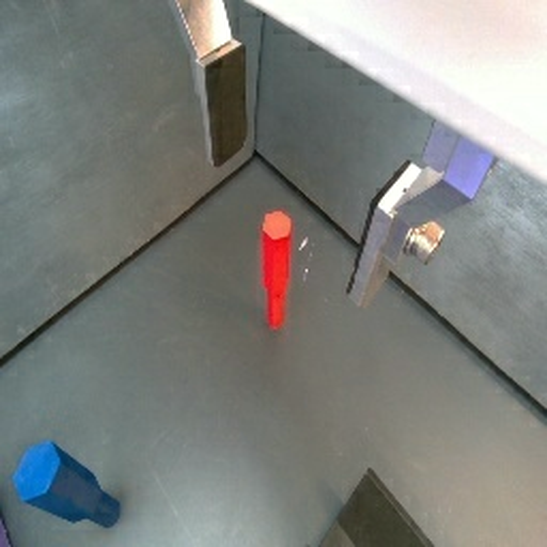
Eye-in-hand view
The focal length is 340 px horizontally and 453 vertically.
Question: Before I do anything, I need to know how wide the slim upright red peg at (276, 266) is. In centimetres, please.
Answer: 2.2 centimetres

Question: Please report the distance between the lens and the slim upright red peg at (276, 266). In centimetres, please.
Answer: 26.0 centimetres

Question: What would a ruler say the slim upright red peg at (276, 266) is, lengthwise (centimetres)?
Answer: 10.1 centimetres

